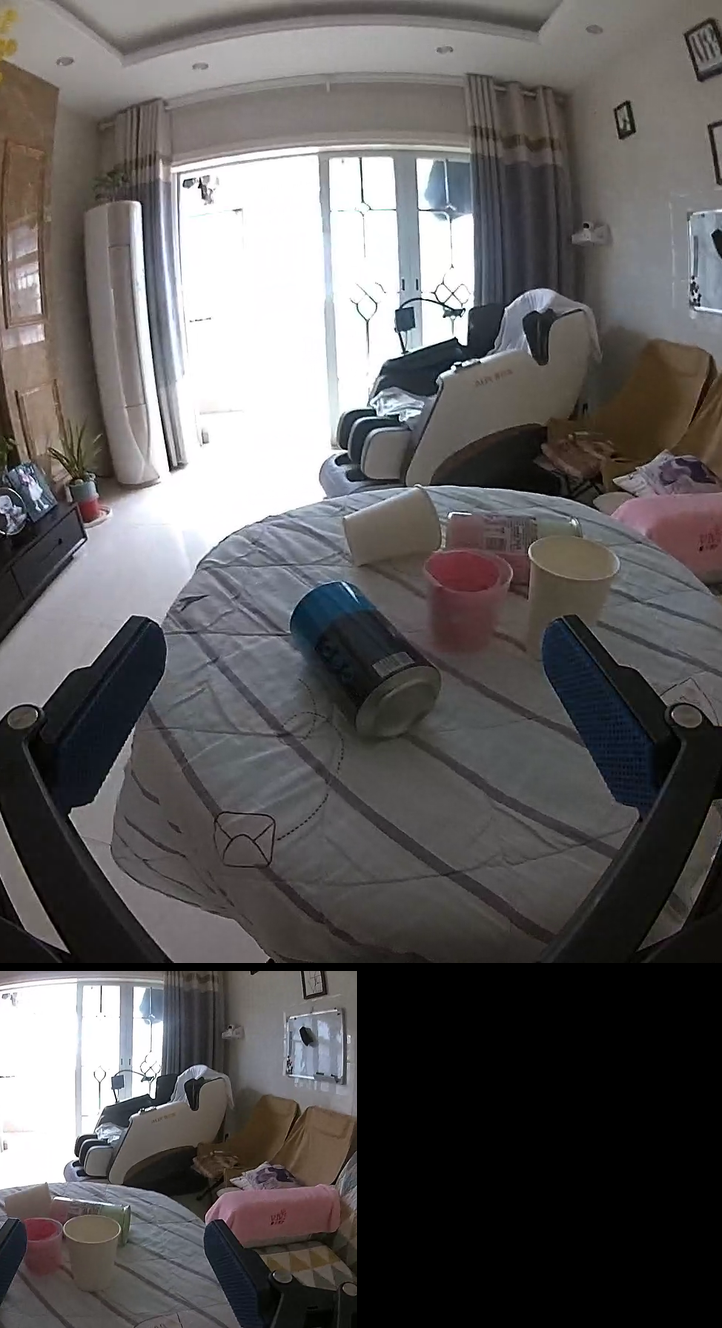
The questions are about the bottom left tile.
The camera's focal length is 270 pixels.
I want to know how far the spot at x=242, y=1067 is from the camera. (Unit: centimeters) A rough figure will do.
253
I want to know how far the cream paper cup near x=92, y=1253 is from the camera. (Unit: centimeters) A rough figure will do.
29
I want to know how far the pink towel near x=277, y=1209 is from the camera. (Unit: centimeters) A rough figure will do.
96
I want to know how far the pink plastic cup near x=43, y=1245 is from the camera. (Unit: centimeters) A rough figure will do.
30
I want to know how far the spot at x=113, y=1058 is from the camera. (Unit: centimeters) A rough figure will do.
281
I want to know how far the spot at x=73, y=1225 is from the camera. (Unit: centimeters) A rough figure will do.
32
